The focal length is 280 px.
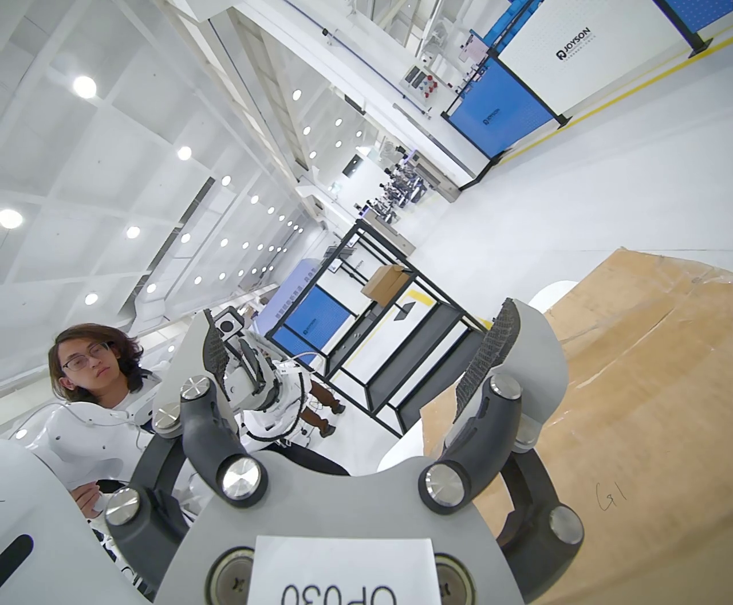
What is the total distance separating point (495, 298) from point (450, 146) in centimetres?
293.0

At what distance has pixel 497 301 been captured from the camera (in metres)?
1.744

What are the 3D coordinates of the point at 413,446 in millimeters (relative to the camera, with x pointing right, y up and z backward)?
(127, -325, -563)

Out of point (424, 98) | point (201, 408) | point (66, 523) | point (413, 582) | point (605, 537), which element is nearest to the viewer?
point (413, 582)

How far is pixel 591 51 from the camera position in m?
2.004

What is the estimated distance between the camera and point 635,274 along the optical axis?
234 mm

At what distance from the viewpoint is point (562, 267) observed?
143.4 cm

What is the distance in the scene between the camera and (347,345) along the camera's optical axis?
1576 millimetres

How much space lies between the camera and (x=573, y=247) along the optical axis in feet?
4.766

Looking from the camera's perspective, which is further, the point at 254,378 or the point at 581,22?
the point at 581,22

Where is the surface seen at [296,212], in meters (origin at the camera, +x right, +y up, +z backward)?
(-1.203, 1.681, -5.898)

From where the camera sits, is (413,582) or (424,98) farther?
(424,98)

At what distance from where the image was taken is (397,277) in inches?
55.48

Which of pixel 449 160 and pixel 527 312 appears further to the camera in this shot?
pixel 449 160

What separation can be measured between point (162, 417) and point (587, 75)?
11.854 feet

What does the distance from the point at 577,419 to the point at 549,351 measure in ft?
0.614

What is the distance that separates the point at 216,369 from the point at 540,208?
253.1cm

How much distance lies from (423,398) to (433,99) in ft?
12.695

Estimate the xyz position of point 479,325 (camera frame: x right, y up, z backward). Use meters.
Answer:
(0.639, -0.176, -1.374)

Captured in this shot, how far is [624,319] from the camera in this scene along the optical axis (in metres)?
0.216

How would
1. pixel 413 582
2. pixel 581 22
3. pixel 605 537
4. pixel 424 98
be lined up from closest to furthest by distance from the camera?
pixel 413 582 → pixel 605 537 → pixel 581 22 → pixel 424 98

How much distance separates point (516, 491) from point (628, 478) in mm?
163

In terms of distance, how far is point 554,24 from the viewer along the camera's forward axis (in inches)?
79.24
